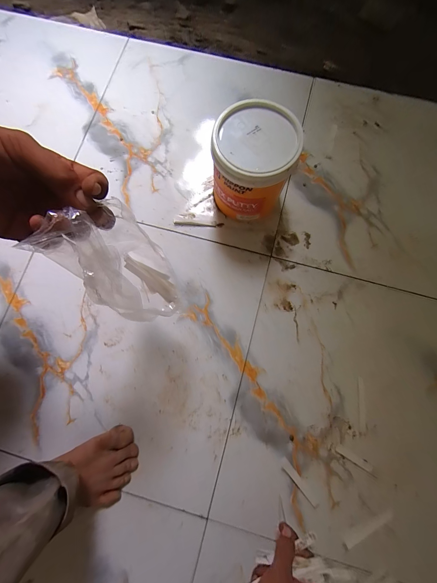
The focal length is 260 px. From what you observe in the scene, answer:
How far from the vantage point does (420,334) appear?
1.717 ft

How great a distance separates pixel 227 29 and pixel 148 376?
998mm

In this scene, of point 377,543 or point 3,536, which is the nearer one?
point 3,536

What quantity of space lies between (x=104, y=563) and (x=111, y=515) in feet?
0.233

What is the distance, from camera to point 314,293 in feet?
1.778

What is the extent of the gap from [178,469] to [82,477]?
6.37 inches

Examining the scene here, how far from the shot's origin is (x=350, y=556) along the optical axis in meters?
0.446

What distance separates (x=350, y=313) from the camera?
533 mm

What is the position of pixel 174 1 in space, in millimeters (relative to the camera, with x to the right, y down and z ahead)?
(-135, -885, 763)

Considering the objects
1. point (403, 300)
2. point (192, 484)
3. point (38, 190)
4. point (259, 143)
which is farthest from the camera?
point (403, 300)

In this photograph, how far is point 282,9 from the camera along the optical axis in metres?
0.801

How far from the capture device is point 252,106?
0.435 meters

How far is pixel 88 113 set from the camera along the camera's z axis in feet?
2.027

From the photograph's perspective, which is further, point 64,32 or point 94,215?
point 64,32

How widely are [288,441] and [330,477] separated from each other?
0.303ft

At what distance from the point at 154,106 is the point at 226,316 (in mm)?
545

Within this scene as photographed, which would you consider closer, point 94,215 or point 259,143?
point 94,215

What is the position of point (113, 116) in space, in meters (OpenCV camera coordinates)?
(-0.258, -0.432, 0.619)

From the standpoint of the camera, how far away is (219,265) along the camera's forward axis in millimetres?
550

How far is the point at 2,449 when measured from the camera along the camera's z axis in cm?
48.1

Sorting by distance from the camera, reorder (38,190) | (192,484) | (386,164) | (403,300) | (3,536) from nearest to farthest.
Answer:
(38,190) → (3,536) → (192,484) → (403,300) → (386,164)

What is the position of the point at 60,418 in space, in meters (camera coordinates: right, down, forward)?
(-0.300, 0.240, 0.487)

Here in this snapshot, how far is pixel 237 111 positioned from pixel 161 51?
427mm
